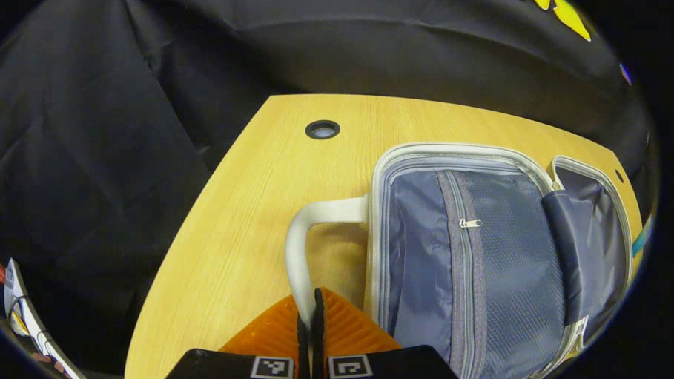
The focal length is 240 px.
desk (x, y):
240,220
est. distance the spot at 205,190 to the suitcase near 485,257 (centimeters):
28.8
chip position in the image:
not found
